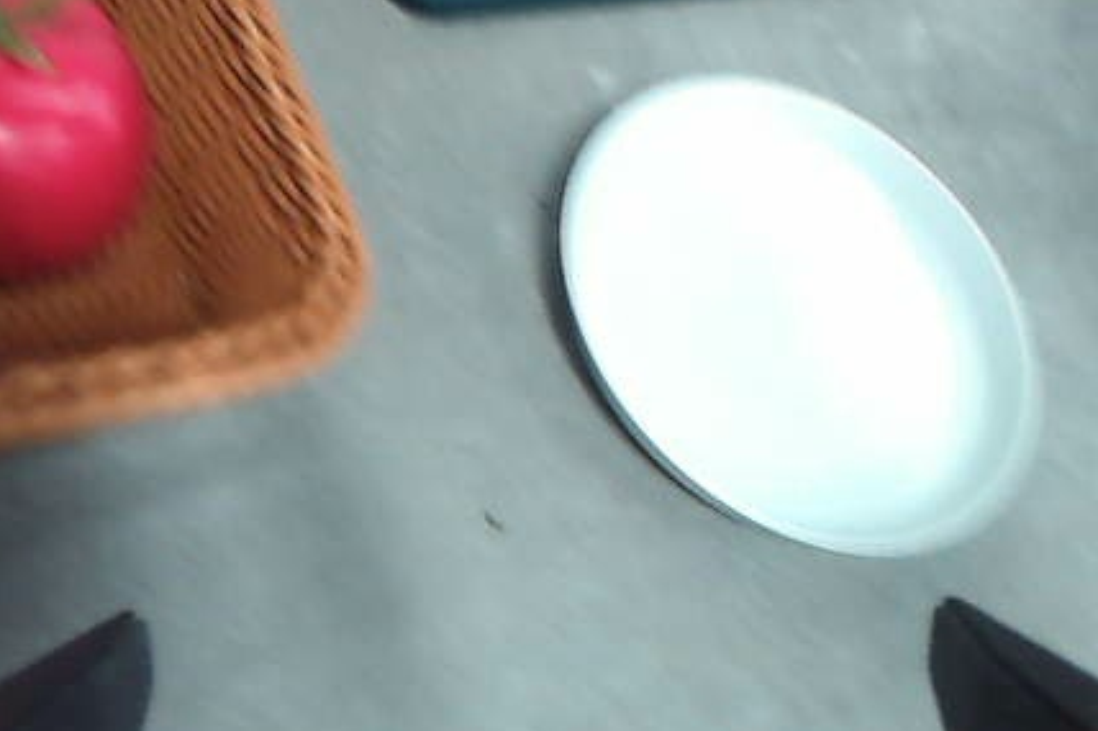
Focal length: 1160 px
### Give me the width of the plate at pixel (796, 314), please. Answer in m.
0.198 meters

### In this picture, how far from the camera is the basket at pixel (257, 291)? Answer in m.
0.319 meters

